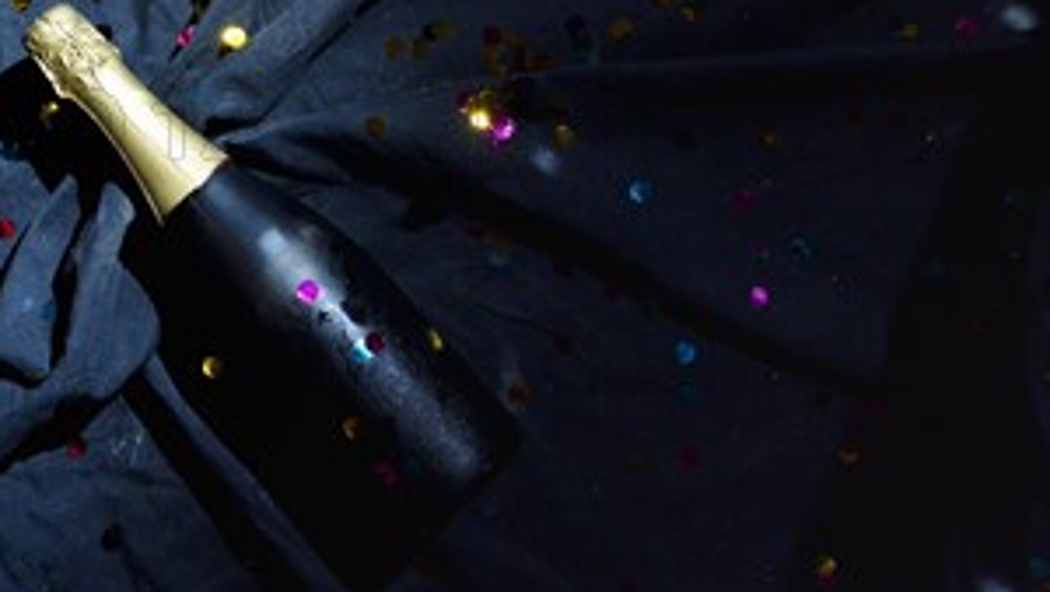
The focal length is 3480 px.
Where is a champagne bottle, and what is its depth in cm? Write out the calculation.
Position in the image: (292, 334)
Edge pixels: (47, 12), (439, 523)
Span in the image = √((439 - 47)² + (523 - 12)²) = 644 px
Physical span ≈ 29.7 cm
Distance = focal length × physical span / span in the image = 3480 × 29.7 / 644 = 160.5 cm
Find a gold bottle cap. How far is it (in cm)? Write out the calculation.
Position in the image: (124, 106)
Edge pixels: (40, 15), (197, 187)
Span in the image = √((197 - 40)² + (187 - 15)²) = 233 px
Physical span ≈ 10.7 cm
Distance = focal length × physical span / span in the image = 3480 × 10.7 / 233 = 159.8 cm
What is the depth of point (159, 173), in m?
1.621
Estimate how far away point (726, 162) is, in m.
1.679
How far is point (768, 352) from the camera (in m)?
1.660
